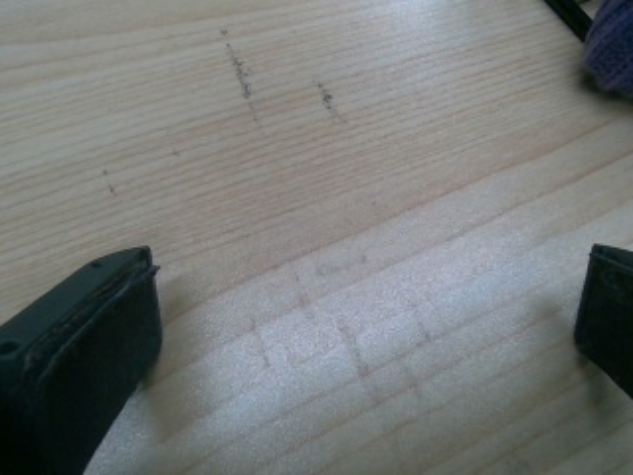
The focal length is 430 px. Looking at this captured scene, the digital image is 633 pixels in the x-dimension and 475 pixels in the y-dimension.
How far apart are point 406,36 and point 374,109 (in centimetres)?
3.1

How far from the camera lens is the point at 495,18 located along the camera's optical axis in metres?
0.140

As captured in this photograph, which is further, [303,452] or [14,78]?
[14,78]

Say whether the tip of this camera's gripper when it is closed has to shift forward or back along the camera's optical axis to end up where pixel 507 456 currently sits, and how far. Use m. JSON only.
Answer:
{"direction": "back", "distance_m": 0.022}

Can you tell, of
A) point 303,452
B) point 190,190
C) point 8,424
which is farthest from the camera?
point 190,190

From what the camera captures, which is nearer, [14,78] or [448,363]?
[448,363]

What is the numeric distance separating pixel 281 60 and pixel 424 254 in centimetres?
7.5

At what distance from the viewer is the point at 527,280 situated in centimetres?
10.6

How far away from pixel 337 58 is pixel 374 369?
9.4cm

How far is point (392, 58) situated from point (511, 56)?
38mm

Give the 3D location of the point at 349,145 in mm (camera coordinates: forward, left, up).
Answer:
(122, -9, 26)

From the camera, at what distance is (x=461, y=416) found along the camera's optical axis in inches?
3.72

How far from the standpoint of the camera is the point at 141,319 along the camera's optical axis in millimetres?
81

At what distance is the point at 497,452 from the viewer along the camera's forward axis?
0.092m

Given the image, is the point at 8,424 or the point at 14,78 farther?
the point at 14,78

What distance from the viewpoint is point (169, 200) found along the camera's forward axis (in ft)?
0.382

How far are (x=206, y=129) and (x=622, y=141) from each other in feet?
0.394

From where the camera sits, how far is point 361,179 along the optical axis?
0.388 feet

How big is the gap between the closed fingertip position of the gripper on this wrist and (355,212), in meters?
0.014

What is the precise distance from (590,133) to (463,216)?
0.048m

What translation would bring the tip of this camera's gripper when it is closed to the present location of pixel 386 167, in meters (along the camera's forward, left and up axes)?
(0.006, -0.008, 0.027)

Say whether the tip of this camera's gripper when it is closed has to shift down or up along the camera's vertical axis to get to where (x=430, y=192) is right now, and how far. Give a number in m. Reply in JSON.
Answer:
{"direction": "up", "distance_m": 0.020}

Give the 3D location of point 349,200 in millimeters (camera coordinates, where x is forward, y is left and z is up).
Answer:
(116, -9, 10)

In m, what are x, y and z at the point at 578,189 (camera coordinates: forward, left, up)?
(0.116, -0.072, 0.013)

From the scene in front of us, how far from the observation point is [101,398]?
2.75 inches

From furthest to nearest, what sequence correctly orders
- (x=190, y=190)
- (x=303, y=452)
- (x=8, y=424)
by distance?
(x=190, y=190) → (x=303, y=452) → (x=8, y=424)

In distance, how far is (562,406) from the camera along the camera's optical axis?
9.5 centimetres
